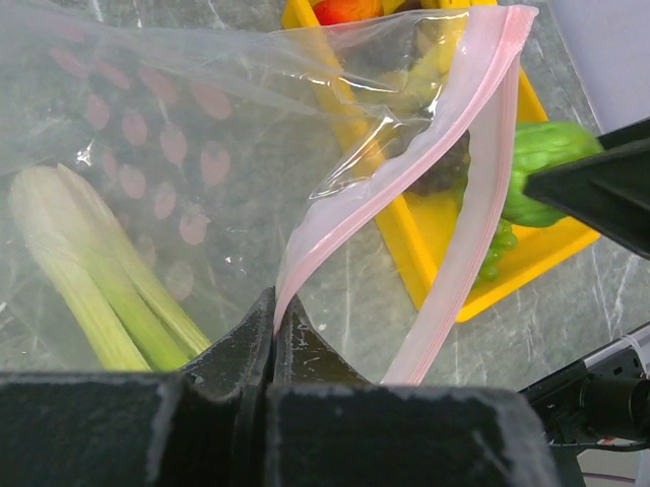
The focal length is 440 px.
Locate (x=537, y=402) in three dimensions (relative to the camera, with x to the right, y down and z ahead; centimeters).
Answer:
(22.6, 16.9, 47.4)

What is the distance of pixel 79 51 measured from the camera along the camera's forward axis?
1.225ft

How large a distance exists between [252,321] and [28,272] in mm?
294

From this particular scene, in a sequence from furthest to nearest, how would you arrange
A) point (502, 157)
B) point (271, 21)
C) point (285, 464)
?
point (271, 21)
point (502, 157)
point (285, 464)

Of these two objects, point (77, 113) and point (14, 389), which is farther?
point (77, 113)

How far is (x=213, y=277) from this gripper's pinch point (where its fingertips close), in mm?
241

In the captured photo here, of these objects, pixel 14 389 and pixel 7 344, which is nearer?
pixel 14 389

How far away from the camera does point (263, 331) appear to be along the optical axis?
0.103 metres

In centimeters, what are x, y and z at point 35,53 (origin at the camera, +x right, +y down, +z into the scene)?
(-24.7, -16.3, 35.8)

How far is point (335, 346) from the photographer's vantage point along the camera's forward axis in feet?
1.331

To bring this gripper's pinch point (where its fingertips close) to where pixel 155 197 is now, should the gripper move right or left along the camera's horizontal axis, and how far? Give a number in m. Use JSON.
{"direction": "left", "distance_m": 0.132}

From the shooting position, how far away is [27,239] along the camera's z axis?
0.316 m

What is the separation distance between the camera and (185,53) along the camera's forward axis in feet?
1.353

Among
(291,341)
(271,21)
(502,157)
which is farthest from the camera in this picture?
(271,21)

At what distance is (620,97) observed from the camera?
676 mm

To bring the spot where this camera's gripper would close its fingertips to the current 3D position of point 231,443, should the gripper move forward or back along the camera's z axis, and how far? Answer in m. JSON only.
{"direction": "back", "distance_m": 0.100}

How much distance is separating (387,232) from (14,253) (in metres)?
0.324

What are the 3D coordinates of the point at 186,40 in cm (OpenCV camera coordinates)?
(-13.4, -19.7, 41.6)

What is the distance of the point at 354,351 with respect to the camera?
0.412m

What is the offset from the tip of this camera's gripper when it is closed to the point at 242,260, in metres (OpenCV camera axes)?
(-0.060, -0.003, 0.241)

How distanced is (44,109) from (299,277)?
345 mm

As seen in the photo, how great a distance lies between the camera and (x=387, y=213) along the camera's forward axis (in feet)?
1.416

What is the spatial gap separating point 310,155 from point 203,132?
4.21 inches

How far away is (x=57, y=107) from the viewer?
356 millimetres

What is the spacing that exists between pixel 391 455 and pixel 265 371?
0.187ft

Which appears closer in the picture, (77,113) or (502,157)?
(502,157)

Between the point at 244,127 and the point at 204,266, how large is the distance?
143 millimetres
